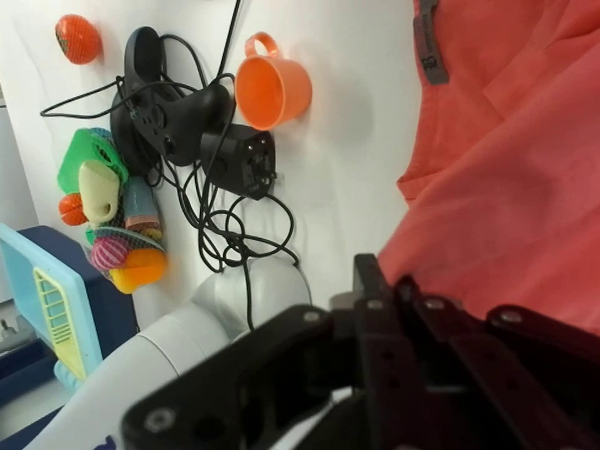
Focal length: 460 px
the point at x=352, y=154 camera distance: 383 mm
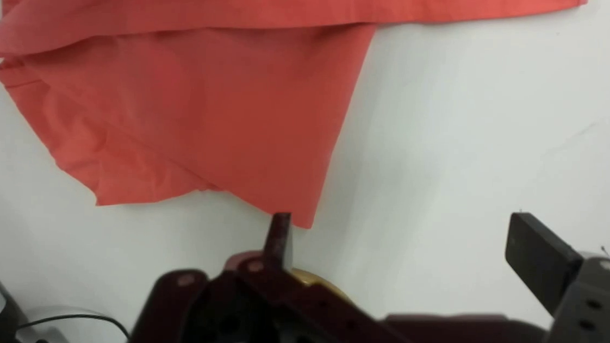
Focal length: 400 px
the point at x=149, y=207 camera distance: 371 mm
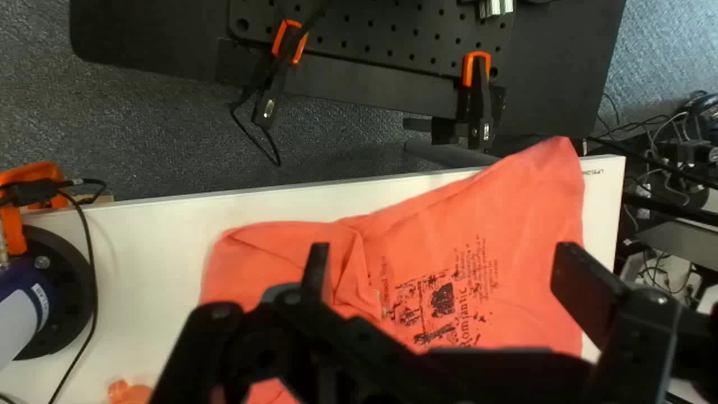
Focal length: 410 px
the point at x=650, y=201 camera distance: 951 mm
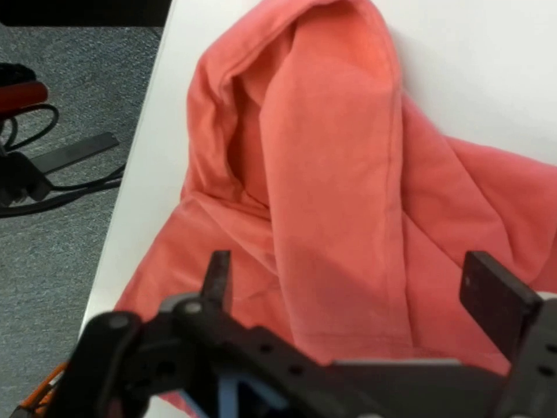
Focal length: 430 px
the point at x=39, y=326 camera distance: 1559 mm
